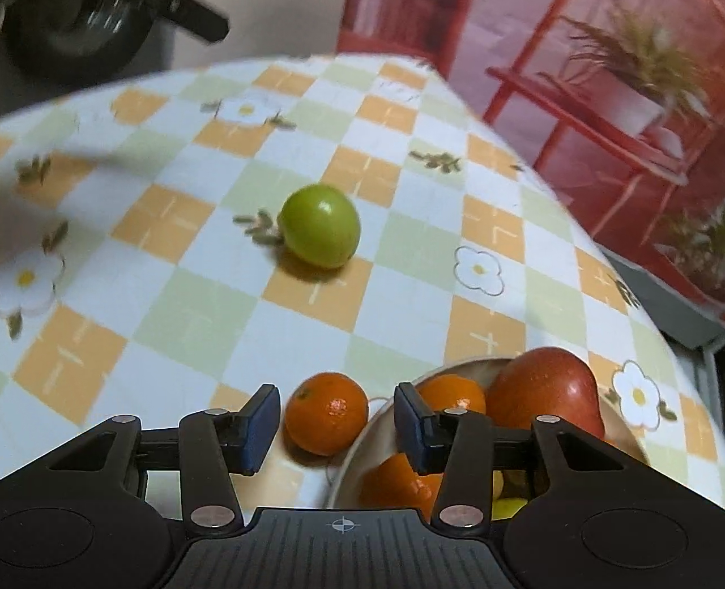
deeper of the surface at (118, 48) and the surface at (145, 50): surface at (145, 50)
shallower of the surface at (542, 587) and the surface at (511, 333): surface at (542, 587)
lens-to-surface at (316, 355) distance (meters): 0.221
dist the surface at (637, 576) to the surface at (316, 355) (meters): 0.193
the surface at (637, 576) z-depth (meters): 0.038
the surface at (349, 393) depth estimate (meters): 0.177
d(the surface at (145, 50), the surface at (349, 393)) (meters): 1.250
